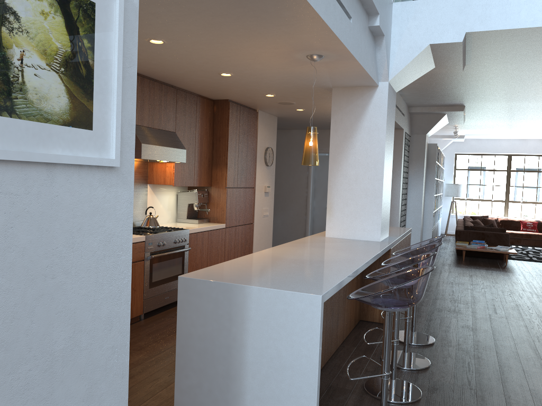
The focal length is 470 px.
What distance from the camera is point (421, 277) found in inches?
98.3

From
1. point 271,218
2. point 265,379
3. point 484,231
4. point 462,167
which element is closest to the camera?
point 265,379

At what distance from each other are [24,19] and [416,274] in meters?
2.44

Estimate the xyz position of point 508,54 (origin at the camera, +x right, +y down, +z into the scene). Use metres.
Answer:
(2.67, -1.68, 5.28)

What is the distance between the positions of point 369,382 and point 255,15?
8.77ft

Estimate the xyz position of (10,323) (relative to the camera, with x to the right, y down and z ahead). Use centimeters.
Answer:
(-57, 26, 102)

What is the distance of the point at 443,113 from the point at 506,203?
6.74 m

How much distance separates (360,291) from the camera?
2872 millimetres

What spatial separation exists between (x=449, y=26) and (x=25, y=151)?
460 centimetres

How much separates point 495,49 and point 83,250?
5.23 metres

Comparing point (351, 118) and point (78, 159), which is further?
point (351, 118)

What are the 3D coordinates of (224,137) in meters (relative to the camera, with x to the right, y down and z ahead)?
(-0.61, -0.86, 6.19)

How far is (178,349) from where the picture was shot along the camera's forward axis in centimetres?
285

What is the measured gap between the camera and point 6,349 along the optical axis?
3.32 feet

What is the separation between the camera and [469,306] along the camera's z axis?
583 centimetres

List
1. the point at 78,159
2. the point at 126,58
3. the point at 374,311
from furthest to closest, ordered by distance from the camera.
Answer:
the point at 374,311 → the point at 126,58 → the point at 78,159

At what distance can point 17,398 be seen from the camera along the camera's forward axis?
1048 mm

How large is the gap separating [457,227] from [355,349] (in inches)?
305

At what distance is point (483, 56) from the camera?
17.8 feet

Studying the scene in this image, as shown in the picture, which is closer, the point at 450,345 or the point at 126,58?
the point at 126,58

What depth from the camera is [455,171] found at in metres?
14.9

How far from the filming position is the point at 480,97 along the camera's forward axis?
780cm

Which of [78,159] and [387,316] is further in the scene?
[387,316]
